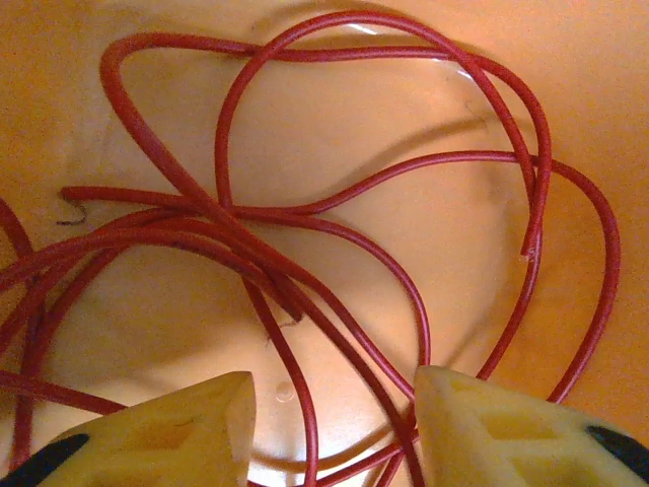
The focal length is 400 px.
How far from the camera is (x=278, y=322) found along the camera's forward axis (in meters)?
0.11

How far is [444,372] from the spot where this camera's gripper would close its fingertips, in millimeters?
26

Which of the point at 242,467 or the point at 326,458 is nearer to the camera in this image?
the point at 242,467

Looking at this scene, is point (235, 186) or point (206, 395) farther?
point (235, 186)

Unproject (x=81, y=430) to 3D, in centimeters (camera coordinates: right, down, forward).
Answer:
(-4.2, 3.2, 6.6)

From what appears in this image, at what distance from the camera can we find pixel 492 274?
0.13 m

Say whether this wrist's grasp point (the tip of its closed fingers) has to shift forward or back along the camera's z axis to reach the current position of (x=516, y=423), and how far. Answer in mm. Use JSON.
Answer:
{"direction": "back", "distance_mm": 22}

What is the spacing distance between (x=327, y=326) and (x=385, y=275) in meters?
0.03

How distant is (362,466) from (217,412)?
0.07m

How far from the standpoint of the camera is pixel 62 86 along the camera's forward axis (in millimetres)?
89

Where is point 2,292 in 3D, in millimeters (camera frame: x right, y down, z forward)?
(-64, 10, 77)

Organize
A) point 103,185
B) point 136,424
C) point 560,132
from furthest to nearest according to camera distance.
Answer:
point 560,132, point 103,185, point 136,424

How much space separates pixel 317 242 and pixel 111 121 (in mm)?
60

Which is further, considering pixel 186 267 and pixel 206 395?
pixel 186 267

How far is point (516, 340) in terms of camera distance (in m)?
0.13

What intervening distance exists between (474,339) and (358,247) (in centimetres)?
5.3

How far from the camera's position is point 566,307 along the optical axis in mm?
114

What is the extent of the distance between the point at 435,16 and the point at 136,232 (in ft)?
0.32

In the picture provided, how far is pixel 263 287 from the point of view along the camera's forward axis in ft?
0.31

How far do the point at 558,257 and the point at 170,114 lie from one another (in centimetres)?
11.6

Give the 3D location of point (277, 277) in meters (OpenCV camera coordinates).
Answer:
(-0.012, 0.008, 0.094)

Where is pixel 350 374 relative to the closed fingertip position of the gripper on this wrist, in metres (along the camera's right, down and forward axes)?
(0.005, 0.006, 0.027)

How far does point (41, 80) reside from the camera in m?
0.09

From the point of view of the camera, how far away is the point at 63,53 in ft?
0.29

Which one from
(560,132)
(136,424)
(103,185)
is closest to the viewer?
(136,424)

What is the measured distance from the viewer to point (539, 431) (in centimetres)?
6.6

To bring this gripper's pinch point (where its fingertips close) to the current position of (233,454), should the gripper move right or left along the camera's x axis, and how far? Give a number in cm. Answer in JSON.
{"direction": "left", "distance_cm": 2.0}
